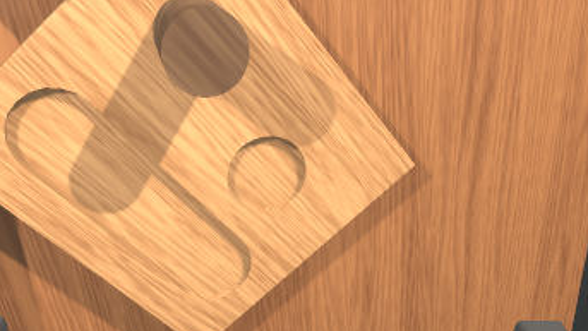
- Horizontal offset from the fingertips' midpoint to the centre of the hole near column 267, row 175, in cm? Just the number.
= 5.7
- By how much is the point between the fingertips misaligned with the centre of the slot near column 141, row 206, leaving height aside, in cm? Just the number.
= 5.1
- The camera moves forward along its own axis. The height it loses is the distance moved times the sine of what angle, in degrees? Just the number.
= 63
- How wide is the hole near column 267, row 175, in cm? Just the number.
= 4.2
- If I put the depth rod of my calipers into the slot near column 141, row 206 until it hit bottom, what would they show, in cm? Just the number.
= 0.5
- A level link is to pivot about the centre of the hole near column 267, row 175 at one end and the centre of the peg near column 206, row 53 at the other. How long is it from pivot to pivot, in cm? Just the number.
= 8.1
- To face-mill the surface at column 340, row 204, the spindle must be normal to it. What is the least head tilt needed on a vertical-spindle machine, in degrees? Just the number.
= 0
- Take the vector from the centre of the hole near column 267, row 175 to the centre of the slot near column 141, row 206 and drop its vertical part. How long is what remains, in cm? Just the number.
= 6.7
